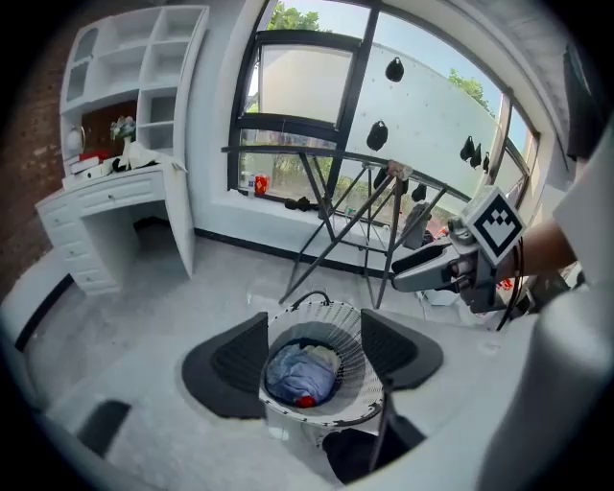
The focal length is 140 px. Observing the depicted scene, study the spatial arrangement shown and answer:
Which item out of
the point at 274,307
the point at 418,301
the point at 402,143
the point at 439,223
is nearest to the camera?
the point at 274,307

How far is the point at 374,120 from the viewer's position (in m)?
0.925

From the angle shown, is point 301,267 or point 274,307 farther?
point 301,267

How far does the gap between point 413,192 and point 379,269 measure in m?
0.808

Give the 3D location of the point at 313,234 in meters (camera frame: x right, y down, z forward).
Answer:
(0.010, -0.053, 1.087)

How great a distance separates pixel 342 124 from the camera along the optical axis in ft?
2.997

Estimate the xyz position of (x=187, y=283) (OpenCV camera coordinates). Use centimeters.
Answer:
(-87.1, 29.5, 81.3)

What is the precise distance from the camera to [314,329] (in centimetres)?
58.7

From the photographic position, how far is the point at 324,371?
1.579 ft

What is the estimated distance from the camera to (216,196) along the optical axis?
1095 mm

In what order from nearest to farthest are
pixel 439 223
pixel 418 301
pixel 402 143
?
pixel 402 143 < pixel 418 301 < pixel 439 223

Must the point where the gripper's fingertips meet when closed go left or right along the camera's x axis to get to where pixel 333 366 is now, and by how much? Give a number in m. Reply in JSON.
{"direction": "right", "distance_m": 0.085}

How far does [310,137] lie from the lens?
1051 mm

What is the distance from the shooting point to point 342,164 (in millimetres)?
1148

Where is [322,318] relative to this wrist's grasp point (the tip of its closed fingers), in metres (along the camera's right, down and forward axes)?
(0.036, 0.265, 0.442)

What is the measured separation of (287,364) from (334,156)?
87.7cm

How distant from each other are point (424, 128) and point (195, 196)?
208.9 centimetres

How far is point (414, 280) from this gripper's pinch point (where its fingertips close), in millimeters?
139

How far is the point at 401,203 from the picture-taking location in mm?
1244

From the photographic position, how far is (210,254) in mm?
1094

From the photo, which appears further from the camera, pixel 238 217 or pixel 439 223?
pixel 439 223

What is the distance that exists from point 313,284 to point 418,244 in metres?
0.969

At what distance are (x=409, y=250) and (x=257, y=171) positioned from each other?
1.564 meters

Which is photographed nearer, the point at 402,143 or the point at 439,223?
the point at 402,143

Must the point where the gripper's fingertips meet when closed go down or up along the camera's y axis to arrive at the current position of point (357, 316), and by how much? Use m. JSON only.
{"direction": "down", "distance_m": 0.239}

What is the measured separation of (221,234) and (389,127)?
1750 millimetres

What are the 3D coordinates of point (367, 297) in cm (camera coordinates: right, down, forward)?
(45.2, 45.7, 108.7)
